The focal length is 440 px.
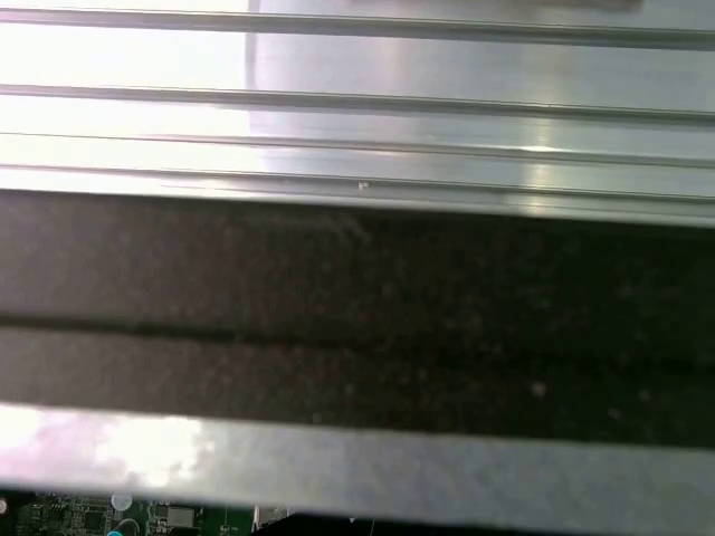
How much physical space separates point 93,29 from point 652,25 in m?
0.240

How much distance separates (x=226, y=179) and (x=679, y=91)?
19.5cm

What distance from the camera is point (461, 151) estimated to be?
19.0 cm

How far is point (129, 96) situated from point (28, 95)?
45 mm

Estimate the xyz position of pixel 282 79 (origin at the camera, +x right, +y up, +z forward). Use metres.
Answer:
(-0.033, 0.084, 0.190)

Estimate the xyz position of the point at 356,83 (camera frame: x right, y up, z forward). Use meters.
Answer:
(0.000, 0.082, 0.190)

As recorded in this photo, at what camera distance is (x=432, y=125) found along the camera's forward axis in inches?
7.47

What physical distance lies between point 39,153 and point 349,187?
0.138 metres

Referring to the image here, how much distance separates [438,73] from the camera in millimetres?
189

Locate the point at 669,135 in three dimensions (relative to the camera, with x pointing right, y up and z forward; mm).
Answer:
(132, 59, 185)

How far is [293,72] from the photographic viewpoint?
0.624 ft

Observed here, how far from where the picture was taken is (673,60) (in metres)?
0.184

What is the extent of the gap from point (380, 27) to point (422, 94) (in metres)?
0.034

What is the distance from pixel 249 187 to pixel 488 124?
106 mm

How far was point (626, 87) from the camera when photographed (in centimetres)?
18.6

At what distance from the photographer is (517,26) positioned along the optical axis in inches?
7.39

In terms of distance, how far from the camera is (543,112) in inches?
7.43

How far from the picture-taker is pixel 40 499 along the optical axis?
174 mm
